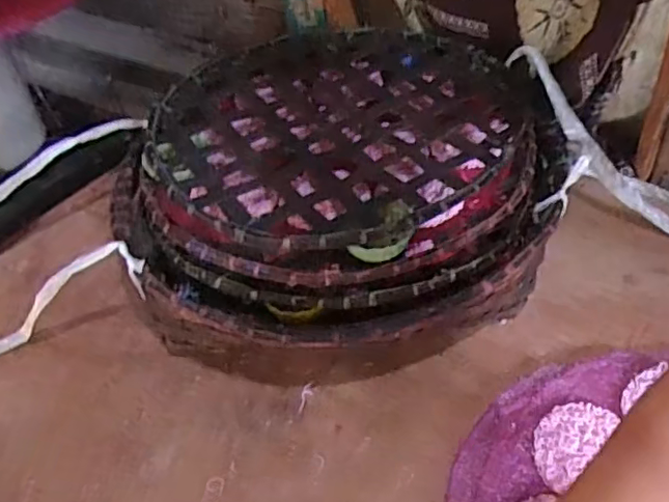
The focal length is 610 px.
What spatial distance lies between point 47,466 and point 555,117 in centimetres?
57.2

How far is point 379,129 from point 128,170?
0.869 feet

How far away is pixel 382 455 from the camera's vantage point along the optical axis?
490 mm

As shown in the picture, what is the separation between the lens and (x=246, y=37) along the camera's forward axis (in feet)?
3.98

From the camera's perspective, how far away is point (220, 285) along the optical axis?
0.52 m

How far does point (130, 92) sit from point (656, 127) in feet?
3.39

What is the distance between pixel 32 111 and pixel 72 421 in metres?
0.61

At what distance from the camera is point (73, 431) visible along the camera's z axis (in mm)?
544

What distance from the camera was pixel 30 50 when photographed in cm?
140.1

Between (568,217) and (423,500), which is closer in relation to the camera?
(423,500)

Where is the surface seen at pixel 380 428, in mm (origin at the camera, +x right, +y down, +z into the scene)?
(39, 149, 507)

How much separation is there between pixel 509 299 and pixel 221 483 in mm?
290

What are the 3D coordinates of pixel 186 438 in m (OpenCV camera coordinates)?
(-0.123, 0.157, 0.524)

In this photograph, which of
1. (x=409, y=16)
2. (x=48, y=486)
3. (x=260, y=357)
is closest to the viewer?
(x=48, y=486)

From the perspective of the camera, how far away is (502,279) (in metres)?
0.50

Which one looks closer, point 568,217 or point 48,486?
point 48,486

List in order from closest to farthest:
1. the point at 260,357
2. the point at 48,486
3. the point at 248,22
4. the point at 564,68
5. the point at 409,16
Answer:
the point at 48,486 → the point at 260,357 → the point at 564,68 → the point at 409,16 → the point at 248,22

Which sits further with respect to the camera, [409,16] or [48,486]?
[409,16]

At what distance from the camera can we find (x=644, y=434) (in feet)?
0.65

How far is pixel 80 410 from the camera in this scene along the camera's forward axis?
0.56 meters

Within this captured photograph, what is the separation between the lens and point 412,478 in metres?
0.47

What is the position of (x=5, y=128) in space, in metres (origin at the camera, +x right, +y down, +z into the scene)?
(-0.470, -0.177, 0.926)

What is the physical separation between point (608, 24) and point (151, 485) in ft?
2.02
